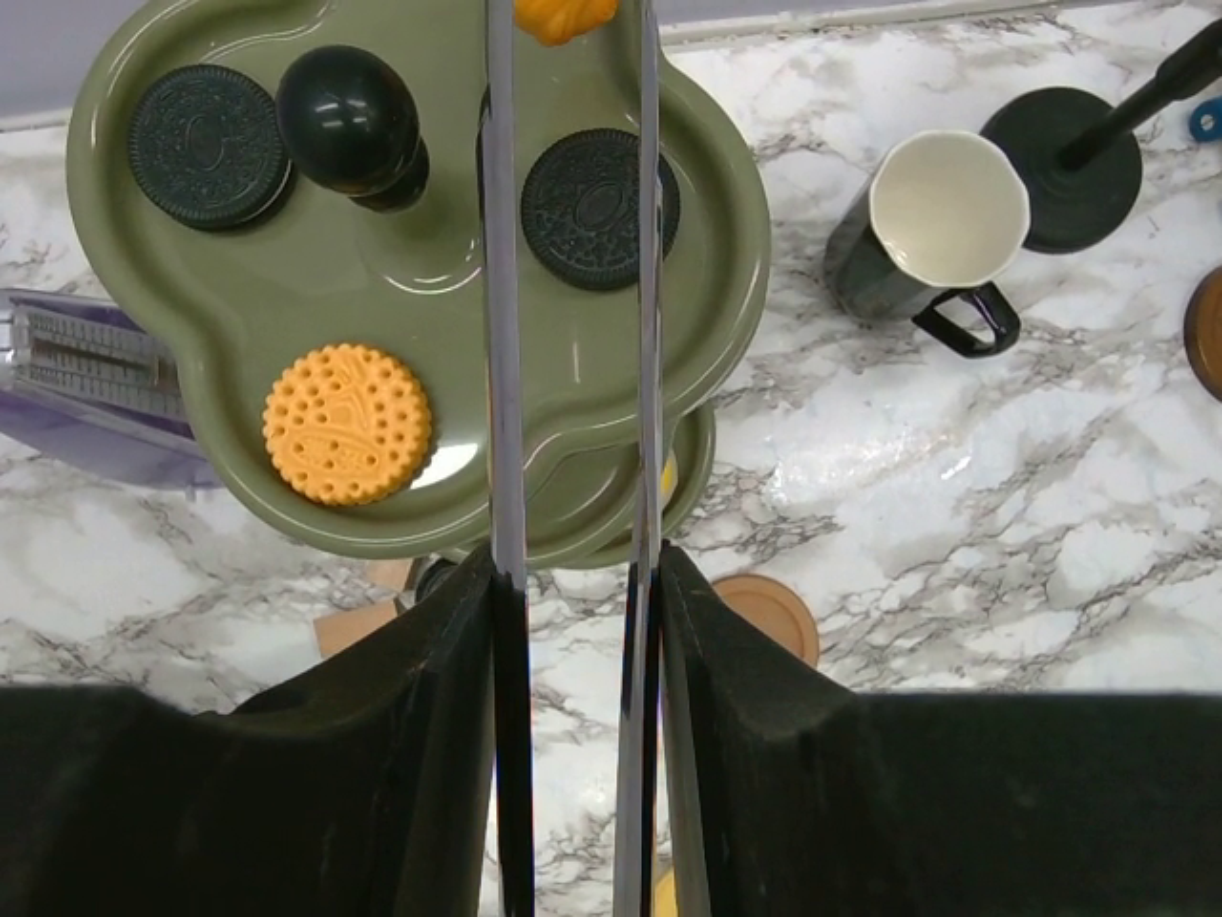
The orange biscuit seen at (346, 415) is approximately 0.05 m in width.
